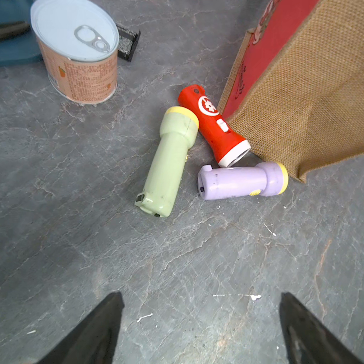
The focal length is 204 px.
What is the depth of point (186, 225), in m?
0.25
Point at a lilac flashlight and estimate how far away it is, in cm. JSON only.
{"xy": [241, 181], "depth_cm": 25.6}
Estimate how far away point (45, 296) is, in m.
0.18
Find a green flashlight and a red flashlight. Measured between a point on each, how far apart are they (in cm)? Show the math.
Green flashlight: pixel (168, 164), depth ≈ 22.4 cm
Red flashlight: pixel (214, 125), depth ≈ 26.7 cm
Difference in the image plane ≈ 7.4 cm
Depth difference = 26.7 − 22.4 = 4.3 cm
Total distance = √(difference in the image plane² + depth difference²) = √(7.4² + 4.3²) = 8.6 cm
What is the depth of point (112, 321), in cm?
8.4
